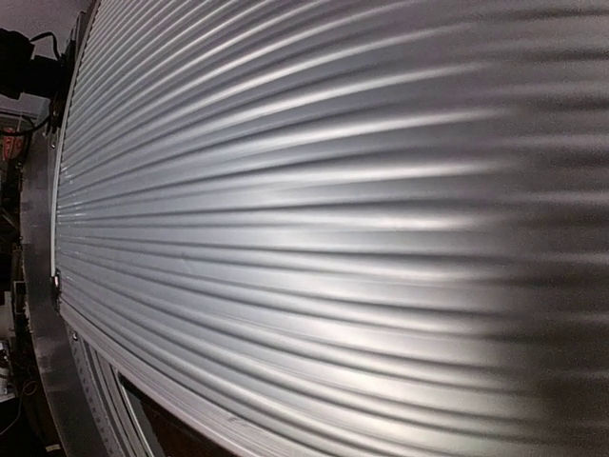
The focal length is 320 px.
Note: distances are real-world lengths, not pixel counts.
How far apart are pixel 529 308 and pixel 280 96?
0.111 meters

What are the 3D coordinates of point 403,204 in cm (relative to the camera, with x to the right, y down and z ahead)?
(2.8, -0.7, 9.2)

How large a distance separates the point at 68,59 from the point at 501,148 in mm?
579

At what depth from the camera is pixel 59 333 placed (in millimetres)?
314

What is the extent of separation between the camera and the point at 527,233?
7.2cm

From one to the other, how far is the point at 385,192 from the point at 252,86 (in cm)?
7.4

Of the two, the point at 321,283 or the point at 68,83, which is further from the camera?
the point at 68,83

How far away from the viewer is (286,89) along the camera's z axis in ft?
0.382

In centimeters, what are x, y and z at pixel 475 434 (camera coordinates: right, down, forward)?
(5.0, 6.2, 7.4)

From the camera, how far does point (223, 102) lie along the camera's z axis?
13.5cm

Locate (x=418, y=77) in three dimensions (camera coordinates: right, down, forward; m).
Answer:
(0.034, -0.046, 0.089)

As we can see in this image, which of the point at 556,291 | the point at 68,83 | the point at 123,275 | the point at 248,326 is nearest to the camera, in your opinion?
the point at 556,291

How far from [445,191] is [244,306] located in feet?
0.278

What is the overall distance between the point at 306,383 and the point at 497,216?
3.18 inches

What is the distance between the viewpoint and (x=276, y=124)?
4.67 inches

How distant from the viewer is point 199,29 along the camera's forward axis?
0.148 meters

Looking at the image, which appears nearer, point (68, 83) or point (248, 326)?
point (248, 326)

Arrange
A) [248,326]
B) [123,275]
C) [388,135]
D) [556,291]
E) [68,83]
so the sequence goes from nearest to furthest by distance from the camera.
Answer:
1. [556,291]
2. [388,135]
3. [248,326]
4. [123,275]
5. [68,83]

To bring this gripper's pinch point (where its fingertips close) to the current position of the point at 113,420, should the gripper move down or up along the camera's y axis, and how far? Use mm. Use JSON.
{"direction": "down", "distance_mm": 117}

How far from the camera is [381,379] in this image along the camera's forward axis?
0.091 m

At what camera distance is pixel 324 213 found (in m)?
0.106

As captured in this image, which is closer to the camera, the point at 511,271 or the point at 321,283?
the point at 511,271

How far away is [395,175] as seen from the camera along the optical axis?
0.093 metres

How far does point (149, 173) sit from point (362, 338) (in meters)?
0.140

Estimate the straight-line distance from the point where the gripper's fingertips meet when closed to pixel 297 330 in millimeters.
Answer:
25

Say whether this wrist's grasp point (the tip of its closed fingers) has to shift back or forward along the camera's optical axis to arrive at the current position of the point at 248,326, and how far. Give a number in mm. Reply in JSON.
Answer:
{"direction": "forward", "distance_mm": 28}

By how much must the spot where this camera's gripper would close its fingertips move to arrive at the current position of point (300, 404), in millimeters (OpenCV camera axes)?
(-5, 8, 11)
